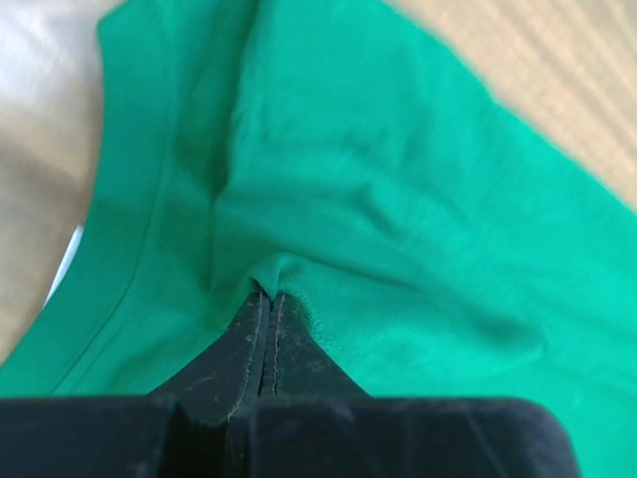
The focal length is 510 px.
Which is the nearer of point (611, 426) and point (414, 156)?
point (414, 156)

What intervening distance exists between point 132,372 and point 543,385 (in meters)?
0.225

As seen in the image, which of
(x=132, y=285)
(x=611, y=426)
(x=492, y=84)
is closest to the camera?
(x=132, y=285)

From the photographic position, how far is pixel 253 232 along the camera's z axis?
0.190 m

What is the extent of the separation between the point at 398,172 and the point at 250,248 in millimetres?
69

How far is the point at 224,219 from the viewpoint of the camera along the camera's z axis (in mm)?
185

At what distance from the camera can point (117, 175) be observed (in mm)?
167

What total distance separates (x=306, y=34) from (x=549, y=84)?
131mm

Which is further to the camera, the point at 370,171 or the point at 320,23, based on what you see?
the point at 370,171

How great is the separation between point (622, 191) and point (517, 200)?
0.272 feet

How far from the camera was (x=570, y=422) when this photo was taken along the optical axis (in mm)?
310

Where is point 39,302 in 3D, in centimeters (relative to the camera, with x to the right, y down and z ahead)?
(-9.5, 2.2, 16.7)

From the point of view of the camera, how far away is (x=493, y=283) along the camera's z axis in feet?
0.822

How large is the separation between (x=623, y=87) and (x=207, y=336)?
0.243 meters

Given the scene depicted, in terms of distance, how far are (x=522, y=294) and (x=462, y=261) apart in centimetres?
4.8

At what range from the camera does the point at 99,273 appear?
171 mm

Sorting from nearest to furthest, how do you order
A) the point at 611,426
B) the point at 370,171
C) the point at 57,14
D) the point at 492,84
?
1. the point at 57,14
2. the point at 370,171
3. the point at 492,84
4. the point at 611,426

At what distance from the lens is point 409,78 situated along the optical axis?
202mm

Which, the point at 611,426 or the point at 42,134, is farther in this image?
the point at 611,426

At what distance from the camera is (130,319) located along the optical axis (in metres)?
0.179

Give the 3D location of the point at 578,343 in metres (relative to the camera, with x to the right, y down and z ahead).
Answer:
(0.146, 0.059, 0.290)

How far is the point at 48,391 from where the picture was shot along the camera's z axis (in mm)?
171

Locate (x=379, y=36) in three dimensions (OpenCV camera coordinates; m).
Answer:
(0.023, -0.076, 0.194)
